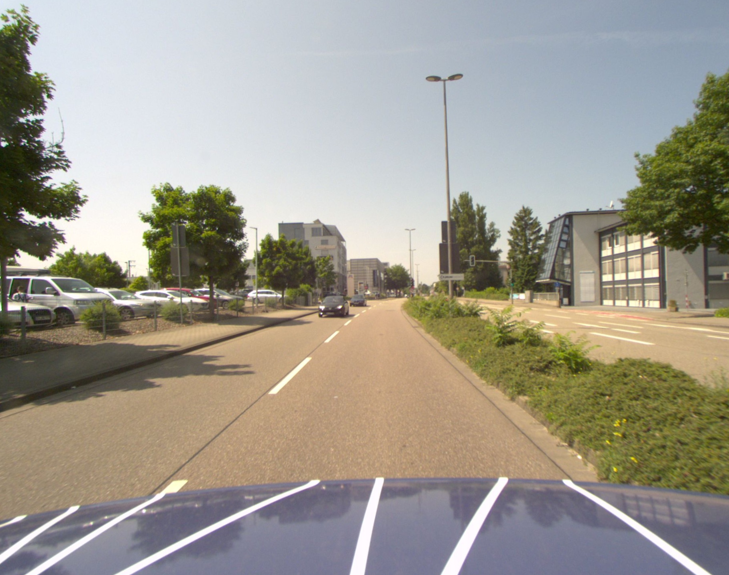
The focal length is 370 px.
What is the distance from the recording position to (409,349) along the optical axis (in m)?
10.5

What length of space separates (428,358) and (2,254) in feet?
35.2

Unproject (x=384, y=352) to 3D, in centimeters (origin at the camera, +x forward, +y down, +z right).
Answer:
(995, 178, 58)

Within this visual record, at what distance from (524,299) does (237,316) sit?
131 feet

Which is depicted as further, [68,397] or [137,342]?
[137,342]

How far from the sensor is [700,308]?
119ft

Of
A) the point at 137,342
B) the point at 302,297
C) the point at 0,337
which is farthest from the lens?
the point at 302,297

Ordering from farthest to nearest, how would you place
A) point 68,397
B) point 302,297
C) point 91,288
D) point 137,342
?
point 302,297 > point 91,288 > point 137,342 > point 68,397

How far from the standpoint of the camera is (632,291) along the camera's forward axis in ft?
145

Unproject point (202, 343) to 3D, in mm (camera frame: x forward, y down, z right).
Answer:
(11794, 1803, -5099)

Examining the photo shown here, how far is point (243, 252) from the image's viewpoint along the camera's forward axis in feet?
65.4

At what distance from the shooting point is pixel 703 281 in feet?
123

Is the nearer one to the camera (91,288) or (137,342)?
(137,342)

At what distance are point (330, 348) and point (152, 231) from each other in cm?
1275

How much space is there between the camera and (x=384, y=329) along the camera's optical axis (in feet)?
53.4

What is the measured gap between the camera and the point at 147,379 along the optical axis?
24.7ft

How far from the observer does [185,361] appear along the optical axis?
9414 mm

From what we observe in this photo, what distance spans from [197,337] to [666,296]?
45.7 metres

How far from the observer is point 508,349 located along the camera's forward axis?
6954 mm

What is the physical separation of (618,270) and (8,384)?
5699 cm

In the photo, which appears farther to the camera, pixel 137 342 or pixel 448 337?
pixel 137 342

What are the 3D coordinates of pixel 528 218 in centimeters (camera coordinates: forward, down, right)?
(6786, -1300, 3107)

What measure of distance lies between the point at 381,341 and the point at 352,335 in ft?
6.76
